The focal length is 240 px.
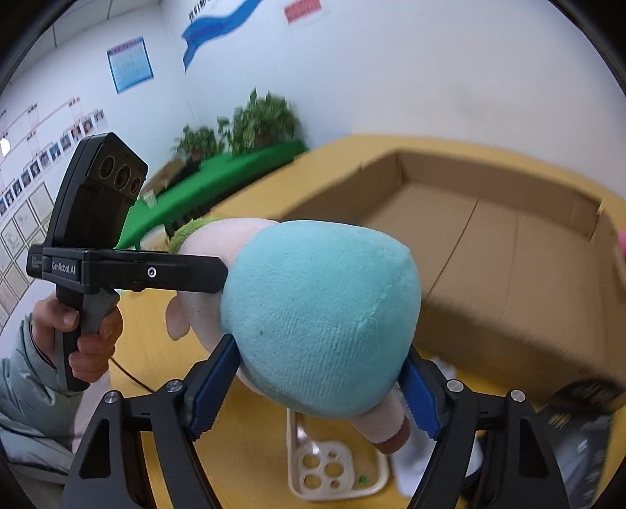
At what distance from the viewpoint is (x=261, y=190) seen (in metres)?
0.632

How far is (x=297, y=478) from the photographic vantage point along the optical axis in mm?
139

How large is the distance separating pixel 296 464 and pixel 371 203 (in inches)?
15.23

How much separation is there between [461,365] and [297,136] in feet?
4.585

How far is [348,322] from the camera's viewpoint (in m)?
0.086

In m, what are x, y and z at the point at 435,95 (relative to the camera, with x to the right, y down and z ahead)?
(0.456, -0.657, 0.632)

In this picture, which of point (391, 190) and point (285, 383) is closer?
point (285, 383)

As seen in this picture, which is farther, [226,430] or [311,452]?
[226,430]

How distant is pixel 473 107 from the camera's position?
1.836 ft

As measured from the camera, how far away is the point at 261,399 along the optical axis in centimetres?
20.3

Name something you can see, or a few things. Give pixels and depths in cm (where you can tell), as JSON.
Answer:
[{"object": "white plastic phone case", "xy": [333, 470], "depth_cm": 14.0}, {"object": "dark packet", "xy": [579, 396]}, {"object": "box", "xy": [509, 255], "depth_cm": 24.1}]

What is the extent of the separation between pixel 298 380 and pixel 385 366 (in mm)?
36

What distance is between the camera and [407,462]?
0.125 meters

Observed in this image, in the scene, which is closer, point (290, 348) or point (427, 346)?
point (290, 348)

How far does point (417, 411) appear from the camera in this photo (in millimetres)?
78

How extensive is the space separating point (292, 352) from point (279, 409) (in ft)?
0.457

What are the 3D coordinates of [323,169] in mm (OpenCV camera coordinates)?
(31, -294, 649)

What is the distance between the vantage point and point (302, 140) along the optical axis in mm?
1244
